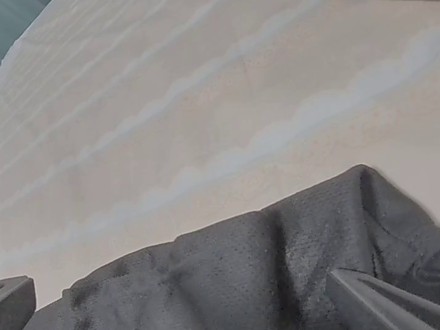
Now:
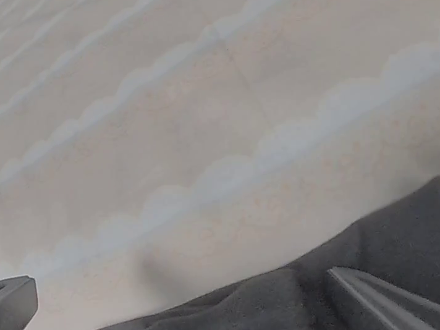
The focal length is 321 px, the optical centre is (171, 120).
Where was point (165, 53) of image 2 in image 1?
[201, 65]
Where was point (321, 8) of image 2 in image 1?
[316, 29]
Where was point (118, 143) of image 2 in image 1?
[161, 135]
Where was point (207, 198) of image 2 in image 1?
[211, 177]
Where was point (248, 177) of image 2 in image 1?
[239, 163]
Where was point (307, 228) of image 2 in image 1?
[271, 203]
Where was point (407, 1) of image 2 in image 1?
[386, 21]
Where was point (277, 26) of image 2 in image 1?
[281, 45]
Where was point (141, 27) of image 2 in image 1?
[187, 43]
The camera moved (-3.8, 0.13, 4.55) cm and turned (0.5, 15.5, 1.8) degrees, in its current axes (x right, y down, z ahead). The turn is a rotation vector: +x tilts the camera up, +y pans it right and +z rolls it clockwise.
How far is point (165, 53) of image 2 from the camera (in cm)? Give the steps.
In image 1: (201, 65)
Lens distortion: small
Corrected for the turn = (201, 65) rotated by (-0.5, -15.5, -1.8) degrees = (112, 68)
Disparity in x = 112 − 165 = -53 px
Pixels from centre = 112 − 171 = -59 px
Depth = (focal length × move right − pixels from centre × move ahead) / disparity = (321 × (-3.8) − (-59) × 4.55) / (-53) = (-1219.8 − (-268.45)) / (-53) = -951.35 / (-53) = 17.9 cm
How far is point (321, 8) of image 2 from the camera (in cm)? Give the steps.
In image 1: (316, 29)
Lens distortion: too large to triangulate
Depth ≈ 13.8 cm
